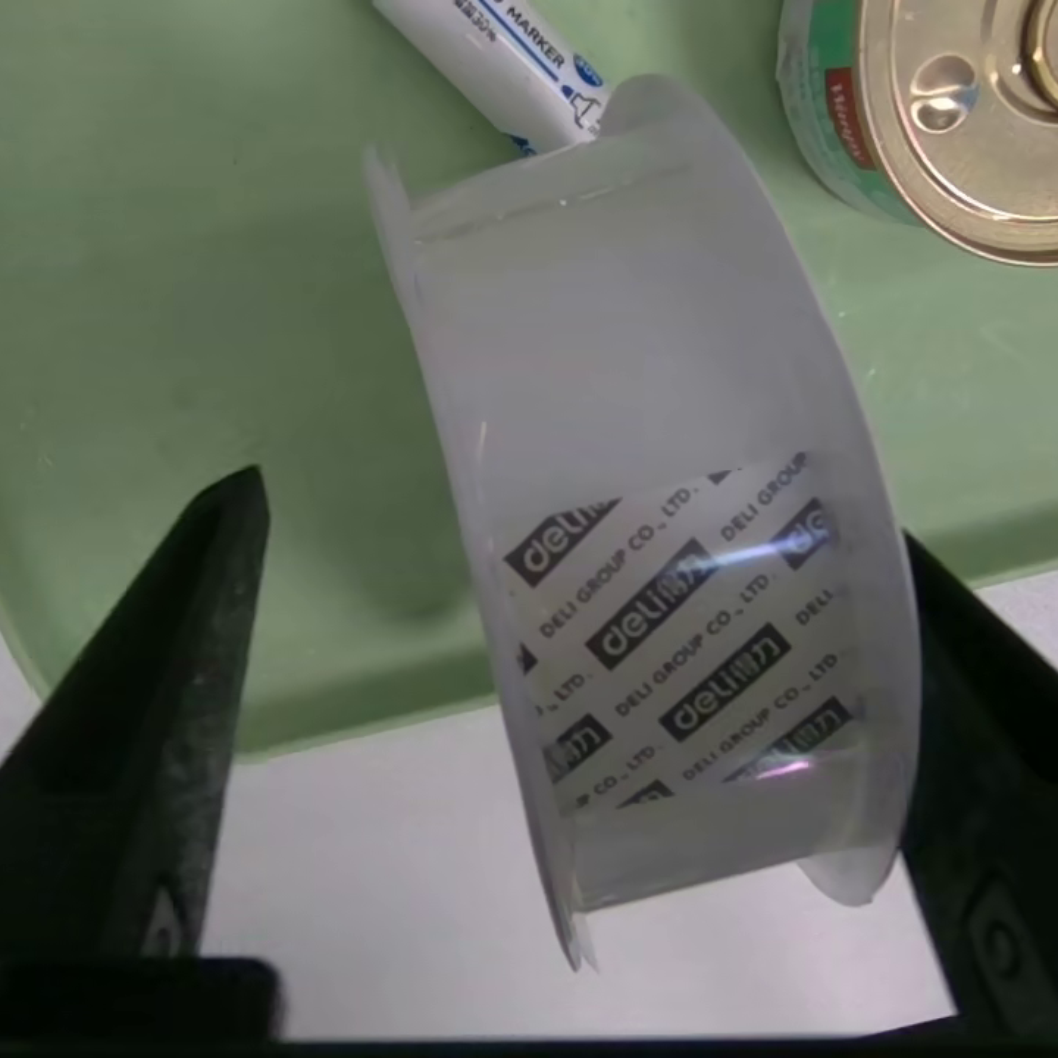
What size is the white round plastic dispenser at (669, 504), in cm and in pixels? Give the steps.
Real span ≈ 7.7 cm
Edges: (579, 144), (761, 866)
Apparent span = √((761 - 579)² + (866 - 144)²) = 745 px
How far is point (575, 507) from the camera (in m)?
0.08
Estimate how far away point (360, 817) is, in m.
0.21
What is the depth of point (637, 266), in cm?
8.4
